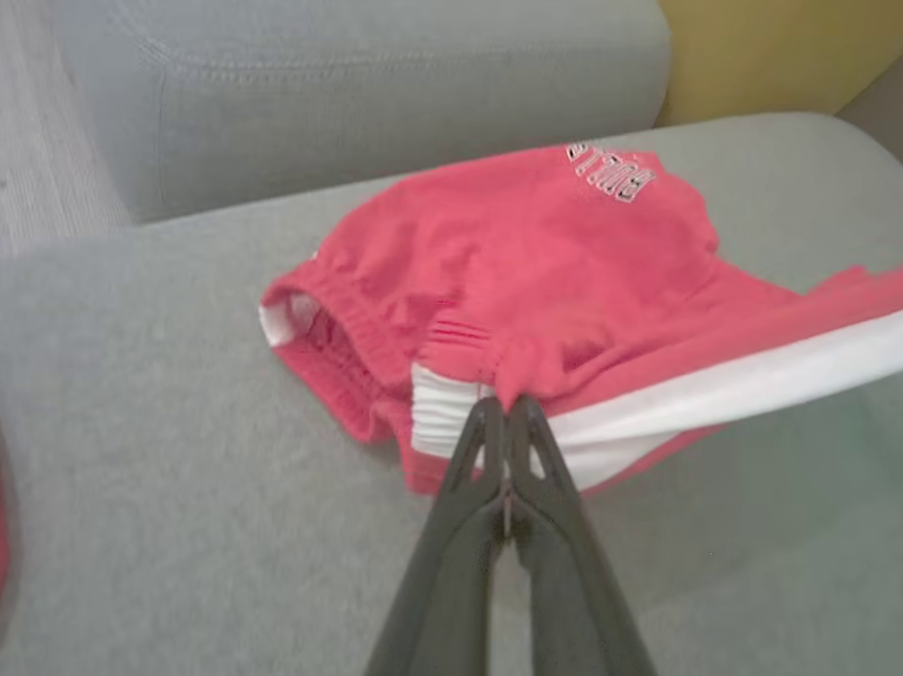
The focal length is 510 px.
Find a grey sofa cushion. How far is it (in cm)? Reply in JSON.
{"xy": [287, 80], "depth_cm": 37.1}
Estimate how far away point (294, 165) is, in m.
0.407
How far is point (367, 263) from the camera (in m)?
0.235
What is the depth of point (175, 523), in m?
0.191
